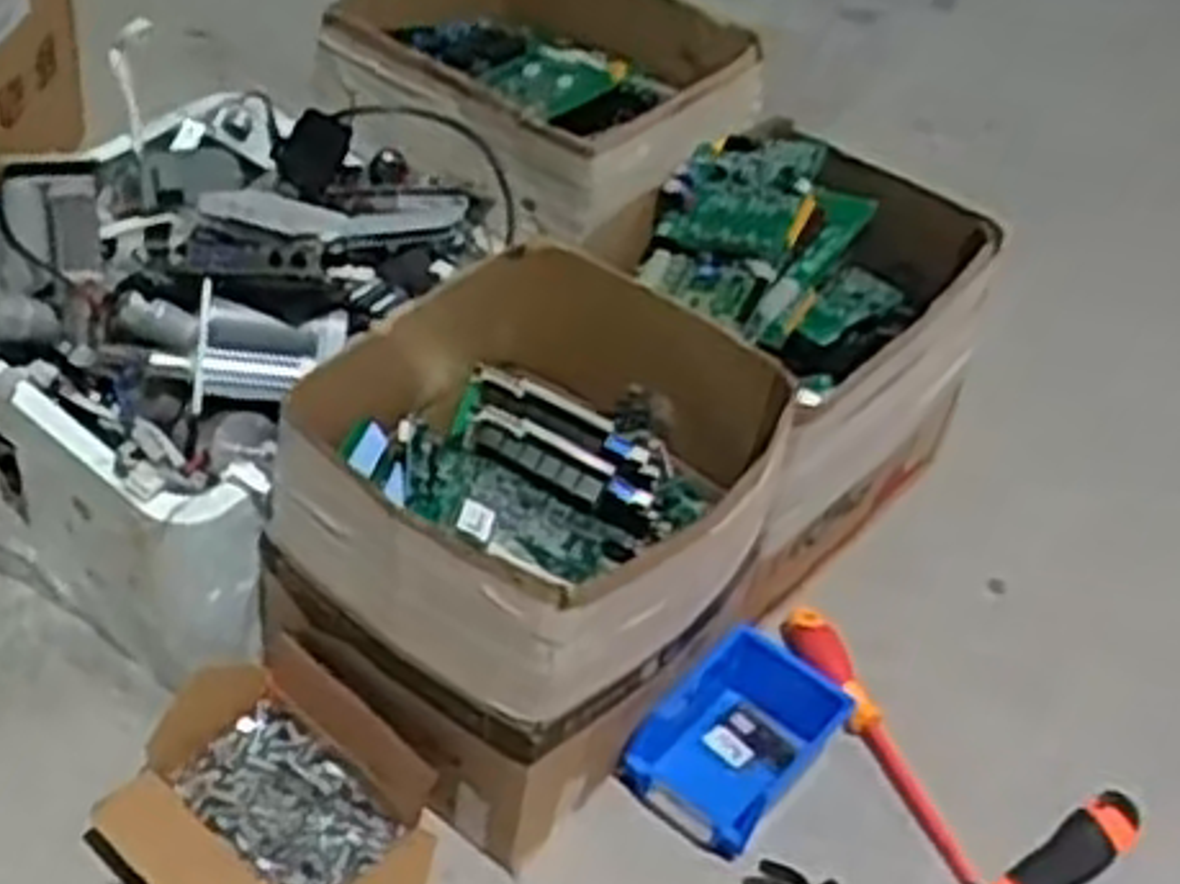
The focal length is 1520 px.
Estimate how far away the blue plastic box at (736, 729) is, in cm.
108.3
